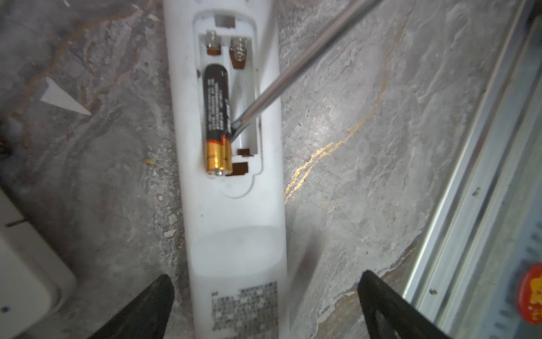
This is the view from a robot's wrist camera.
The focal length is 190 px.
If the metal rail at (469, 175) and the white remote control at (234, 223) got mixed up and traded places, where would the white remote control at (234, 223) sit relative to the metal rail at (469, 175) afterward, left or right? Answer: Right
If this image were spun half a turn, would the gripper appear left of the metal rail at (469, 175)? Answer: No
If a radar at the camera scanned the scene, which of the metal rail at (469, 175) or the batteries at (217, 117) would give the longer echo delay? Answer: The metal rail
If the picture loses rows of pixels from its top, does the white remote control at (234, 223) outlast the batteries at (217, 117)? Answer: Yes
